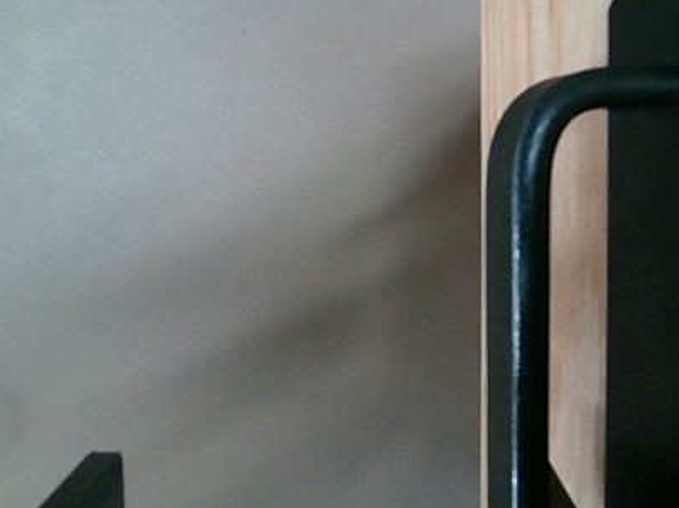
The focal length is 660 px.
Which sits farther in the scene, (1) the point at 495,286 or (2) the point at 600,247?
(2) the point at 600,247

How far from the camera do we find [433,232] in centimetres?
36.8

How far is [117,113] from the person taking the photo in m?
0.322

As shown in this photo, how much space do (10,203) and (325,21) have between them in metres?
0.180

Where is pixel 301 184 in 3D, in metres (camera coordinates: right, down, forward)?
(-0.020, -0.037, 0.348)

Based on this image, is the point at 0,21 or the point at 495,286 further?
the point at 0,21

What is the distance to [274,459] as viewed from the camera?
1.206 ft

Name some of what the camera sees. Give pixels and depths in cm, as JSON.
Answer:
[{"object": "handle", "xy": [516, 365], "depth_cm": 11.0}]

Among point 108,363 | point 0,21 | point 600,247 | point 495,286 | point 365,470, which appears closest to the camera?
point 495,286

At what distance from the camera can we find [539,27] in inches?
6.37

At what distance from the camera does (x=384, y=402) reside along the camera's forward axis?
377 millimetres

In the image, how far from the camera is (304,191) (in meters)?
0.349

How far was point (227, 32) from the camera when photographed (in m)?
0.327

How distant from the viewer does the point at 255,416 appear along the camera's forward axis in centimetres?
36.1

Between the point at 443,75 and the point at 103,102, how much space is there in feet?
0.582

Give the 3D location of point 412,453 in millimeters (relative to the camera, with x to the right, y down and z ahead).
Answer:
(43, 116, 386)

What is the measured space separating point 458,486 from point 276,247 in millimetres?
183
